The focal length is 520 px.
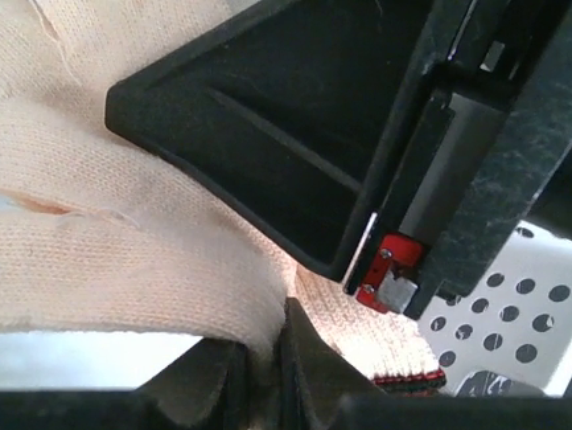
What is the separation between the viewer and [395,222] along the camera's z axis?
100 mm

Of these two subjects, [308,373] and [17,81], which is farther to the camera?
[17,81]

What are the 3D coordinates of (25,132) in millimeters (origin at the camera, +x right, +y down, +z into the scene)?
(-66, -21, 129)

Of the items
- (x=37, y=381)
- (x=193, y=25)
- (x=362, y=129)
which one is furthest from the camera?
(x=37, y=381)

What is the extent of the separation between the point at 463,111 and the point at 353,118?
0.028 metres

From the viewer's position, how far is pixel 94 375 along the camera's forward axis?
0.197 m

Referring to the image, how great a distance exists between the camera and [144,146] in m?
0.139

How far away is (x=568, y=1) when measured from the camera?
7.1 centimetres

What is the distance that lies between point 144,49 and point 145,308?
0.077 meters

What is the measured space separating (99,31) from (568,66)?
122mm

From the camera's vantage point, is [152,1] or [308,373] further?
[152,1]

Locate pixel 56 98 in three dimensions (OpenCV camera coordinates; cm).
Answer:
(-6.4, -3.3, 14.4)

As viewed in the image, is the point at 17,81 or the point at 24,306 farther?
the point at 17,81

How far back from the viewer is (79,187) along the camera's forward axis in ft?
0.401

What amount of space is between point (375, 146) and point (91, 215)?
65 millimetres

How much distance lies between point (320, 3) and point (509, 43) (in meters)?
0.037

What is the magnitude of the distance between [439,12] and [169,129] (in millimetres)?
74

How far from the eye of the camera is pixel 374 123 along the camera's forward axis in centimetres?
10.6

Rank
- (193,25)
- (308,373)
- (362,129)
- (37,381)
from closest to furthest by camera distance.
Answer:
(308,373)
(362,129)
(193,25)
(37,381)

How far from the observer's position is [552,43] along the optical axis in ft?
0.239

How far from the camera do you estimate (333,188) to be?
11.2 centimetres

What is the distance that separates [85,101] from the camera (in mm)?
149

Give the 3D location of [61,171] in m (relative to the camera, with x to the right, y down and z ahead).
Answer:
(-0.054, -0.011, 0.124)
